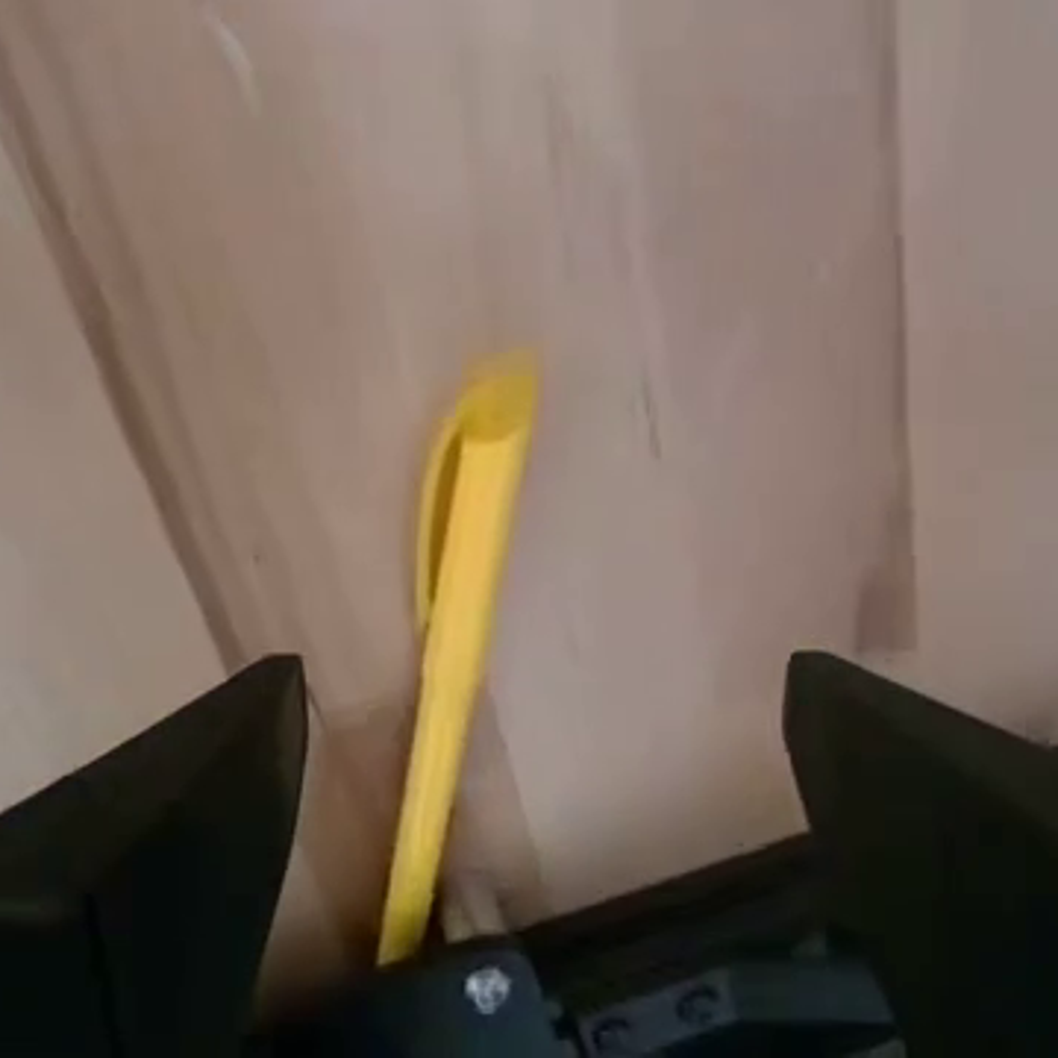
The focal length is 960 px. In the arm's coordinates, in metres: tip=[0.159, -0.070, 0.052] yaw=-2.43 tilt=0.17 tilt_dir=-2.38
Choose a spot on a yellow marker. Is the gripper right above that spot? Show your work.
Yellow marker: at (477, 456)
Where the gripper would land: (465, 521)
Error right in the picture ≈ 0.001 m
Error up in the picture ≈ 0.012 m
Picture right, in the arm's axes = (cos(yaw), sin(yaw)) = (cos(-2.43), sin(-2.43)) = (-0.757, -0.653)
Picture up, in the arm's axes = (-sin(yaw), cos(yaw)) = (0.653, -0.757)
Move = error right · picture right + error up · picture up = 0.001 · (-0.757, -0.653) + 0.012 · (0.653, -0.757) = (0.007, -0.010) m
Target = tip + move = (0.159, -0.070) + (0.007, -0.010) = (0.166, -0.080) m
Distance to move = √(0.007² + (-0.010)²) = 0.012 m
Lined up (within 0.02 m)? 0.012 < 0.02, so yes
